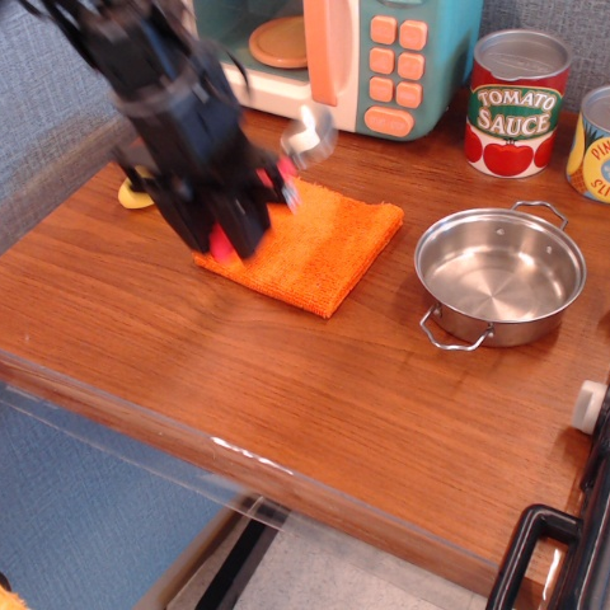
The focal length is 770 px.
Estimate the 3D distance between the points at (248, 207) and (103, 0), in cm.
11.4
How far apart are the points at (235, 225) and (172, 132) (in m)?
0.058
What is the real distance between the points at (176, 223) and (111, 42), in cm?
11.1
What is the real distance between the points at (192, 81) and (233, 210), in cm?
6.5
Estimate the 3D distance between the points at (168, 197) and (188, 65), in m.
0.074
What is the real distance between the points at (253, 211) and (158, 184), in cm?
5.5
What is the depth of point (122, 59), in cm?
33.3
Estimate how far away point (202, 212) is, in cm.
42.7
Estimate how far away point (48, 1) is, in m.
0.312
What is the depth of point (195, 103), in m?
0.362
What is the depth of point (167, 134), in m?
0.362
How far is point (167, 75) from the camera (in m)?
0.340
